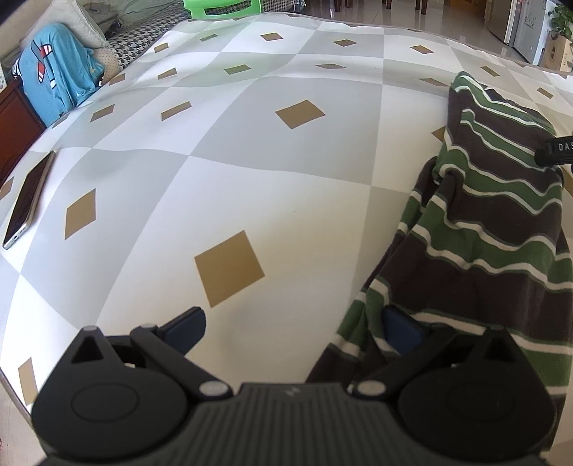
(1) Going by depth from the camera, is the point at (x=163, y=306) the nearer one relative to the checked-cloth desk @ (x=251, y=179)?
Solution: Yes.
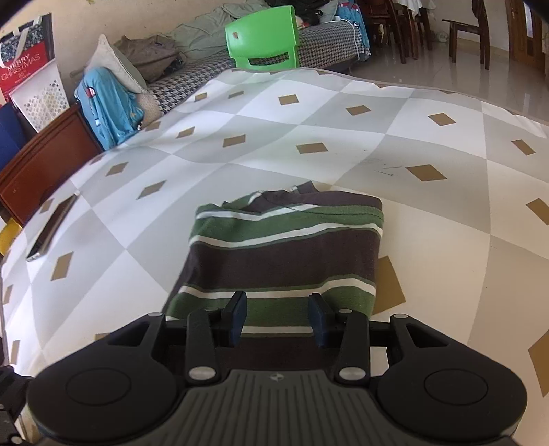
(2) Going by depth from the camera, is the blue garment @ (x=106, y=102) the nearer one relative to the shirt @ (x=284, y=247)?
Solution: No.
